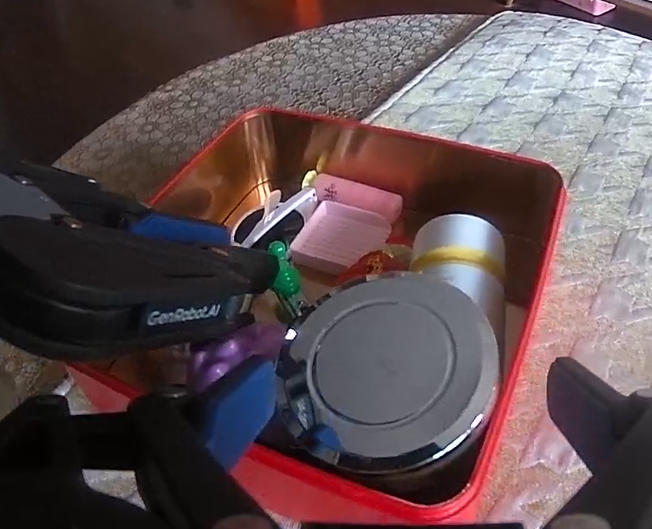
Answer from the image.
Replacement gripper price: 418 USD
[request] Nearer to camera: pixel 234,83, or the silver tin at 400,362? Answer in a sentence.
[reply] I'd say the silver tin at 400,362.
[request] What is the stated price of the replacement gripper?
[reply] 418 USD
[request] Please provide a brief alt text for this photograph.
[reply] Robotic grippers over a container of assorted small items
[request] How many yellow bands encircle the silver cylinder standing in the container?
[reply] There is one yellow band around the silver cylinder.
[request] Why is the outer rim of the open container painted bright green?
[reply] The rim is red, not green.
